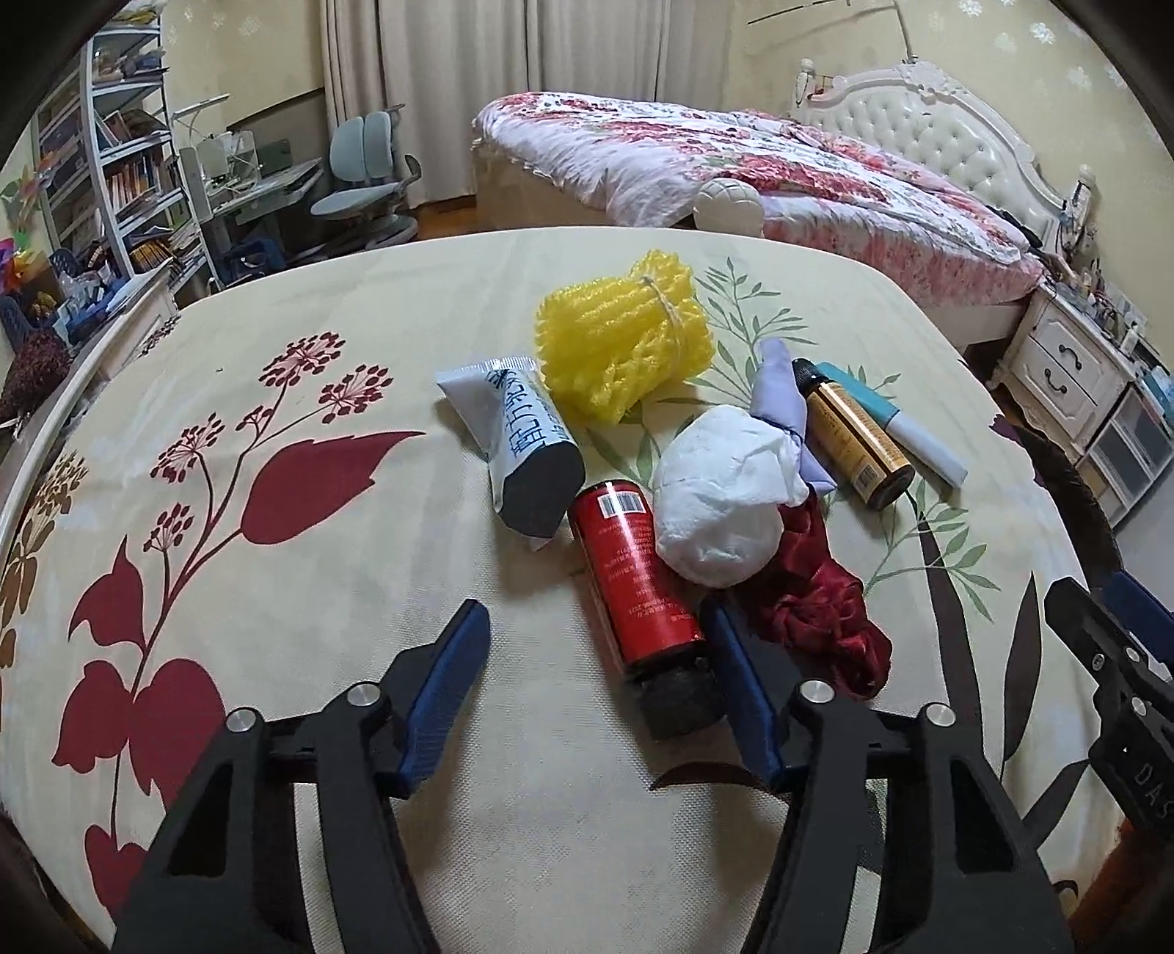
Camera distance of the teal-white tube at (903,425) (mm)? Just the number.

166

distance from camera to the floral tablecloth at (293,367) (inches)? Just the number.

8.2

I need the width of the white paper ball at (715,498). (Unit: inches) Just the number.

1.4

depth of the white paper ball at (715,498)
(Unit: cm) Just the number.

10.0

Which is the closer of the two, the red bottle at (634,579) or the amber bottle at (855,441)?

red bottle

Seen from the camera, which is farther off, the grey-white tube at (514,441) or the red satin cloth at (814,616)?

grey-white tube

